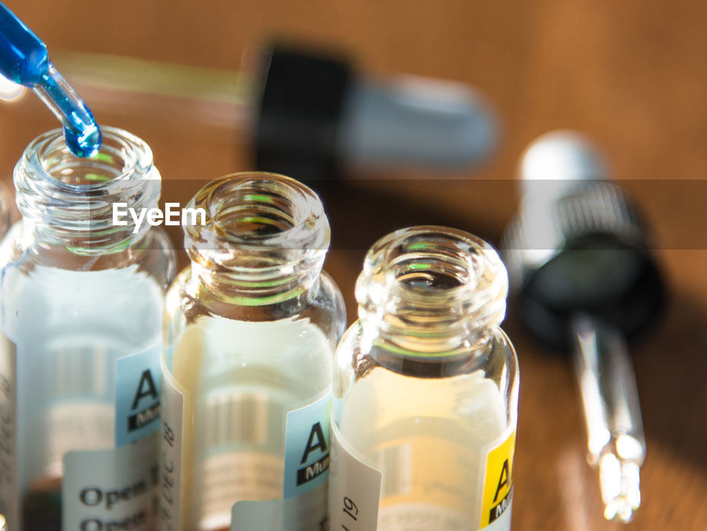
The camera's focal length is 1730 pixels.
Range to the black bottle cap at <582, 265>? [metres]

Around 0.253 m.

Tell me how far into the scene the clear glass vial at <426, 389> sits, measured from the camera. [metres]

Around 0.186 m.

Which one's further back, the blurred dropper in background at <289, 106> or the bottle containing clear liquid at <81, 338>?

The blurred dropper in background.

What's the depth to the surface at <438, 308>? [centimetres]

Around 18.0 cm.

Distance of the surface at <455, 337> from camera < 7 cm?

Nope.

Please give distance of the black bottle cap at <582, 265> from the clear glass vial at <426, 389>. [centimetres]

Around 7.5 cm.

